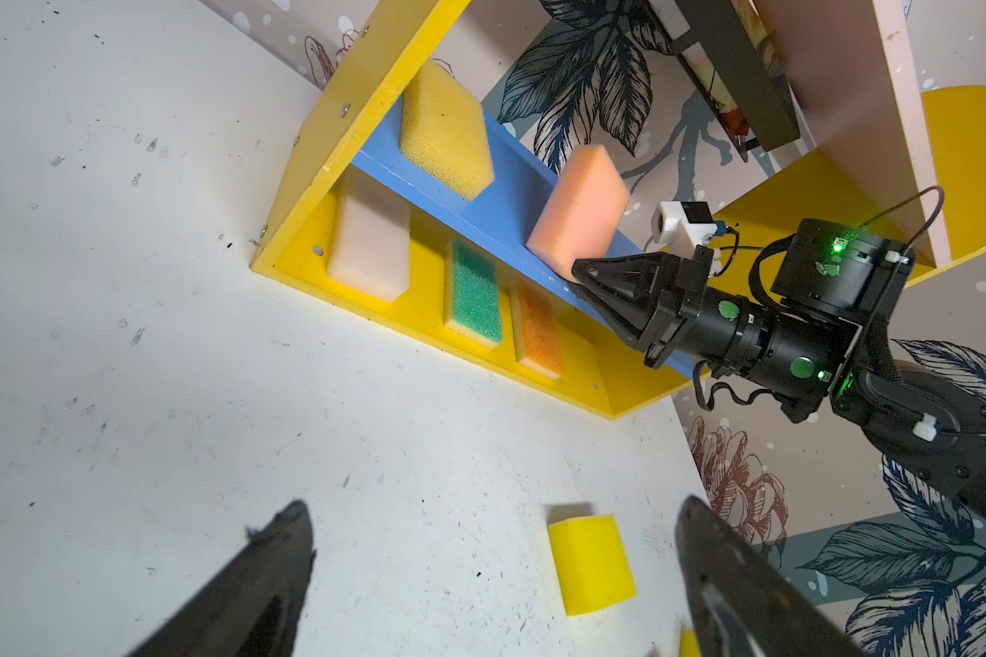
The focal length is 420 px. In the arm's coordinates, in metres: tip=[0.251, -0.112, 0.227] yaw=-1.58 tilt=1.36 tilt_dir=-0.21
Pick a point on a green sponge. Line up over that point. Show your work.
Green sponge: pixel (472, 285)
Where the gripper would land: (173, 647)
Error right in the image ≈ 0.146 m
Error up in the image ≈ 0.309 m
Image right, in the arm's axes = (cos(yaw), sin(yaw)) = (cos(-1.58), sin(-1.58)) = (-0.009, -1.000)
Image up, in the arm's axes = (-sin(yaw), cos(yaw)) = (1.000, -0.009)
Move = error right × image right + error up × image up = 0.146 × (-0.009, -1.000) + 0.309 × (1.000, -0.009) = (0.308, -0.149) m
Target = tip + move = (0.251, -0.112) + (0.308, -0.149) = (0.559, -0.261) m
Distance to move = √(0.308² + (-0.149)²) = 0.342 m
Lined up to begin with (within 0.02 m)? 0.342 ≥ 0.02, so no
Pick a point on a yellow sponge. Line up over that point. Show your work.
Yellow sponge: pixel (595, 575)
Where the gripper would land: (173, 647)
Error right in the image ≈ 0.318 m
Error up in the image ≈ 0.072 m
Image right, in the arm's axes = (cos(yaw), sin(yaw)) = (cos(-1.58), sin(-1.58)) = (-0.009, -1.000)
Image up, in the arm's axes = (-sin(yaw), cos(yaw)) = (1.000, -0.009)
Move = error right × image right + error up × image up = 0.318 × (-0.009, -1.000) + 0.072 × (1.000, -0.009) = (0.069, -0.319) m
Target = tip + move = (0.251, -0.112) + (0.069, -0.319) = (0.320, -0.431) m
Distance to move = √(0.069² + (-0.319)²) = 0.326 m
Lined up to begin with (within 0.02 m)? 0.326 ≥ 0.02, so no
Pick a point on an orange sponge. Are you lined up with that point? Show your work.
Orange sponge: pixel (575, 229)
Where the gripper would land: (173, 647)
Error right in the image ≈ 0.134 m
Error up in the image ≈ 0.253 m
Image right, in the arm's axes = (cos(yaw), sin(yaw)) = (cos(-1.58), sin(-1.58)) = (-0.009, -1.000)
Image up, in the arm's axes = (-sin(yaw), cos(yaw)) = (1.000, -0.009)
Move = error right × image right + error up × image up = 0.134 × (-0.009, -1.000) + 0.253 × (1.000, -0.009) = (0.252, -0.136) m
Target = tip + move = (0.251, -0.112) + (0.252, -0.136) = (0.503, -0.248) m
Distance to move = √(0.252² + (-0.136)²) = 0.286 m
Lined up (within 0.02 m)? 0.286 ≥ 0.02, so no
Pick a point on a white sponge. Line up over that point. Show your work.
White sponge: pixel (369, 265)
Where the gripper would land: (173, 647)
Error right in the image ≈ 0.023 m
Error up in the image ≈ 0.244 m
Image right, in the arm's axes = (cos(yaw), sin(yaw)) = (cos(-1.58), sin(-1.58)) = (-0.009, -1.000)
Image up, in the arm's axes = (-sin(yaw), cos(yaw)) = (1.000, -0.009)
Move = error right × image right + error up × image up = 0.023 × (-0.009, -1.000) + 0.244 × (1.000, -0.009) = (0.244, -0.025) m
Target = tip + move = (0.251, -0.112) + (0.244, -0.025) = (0.495, -0.137) m
Distance to move = √(0.244² + (-0.025)²) = 0.245 m
Lined up to begin with (within 0.02 m)? 0.245 ≥ 0.02, so no
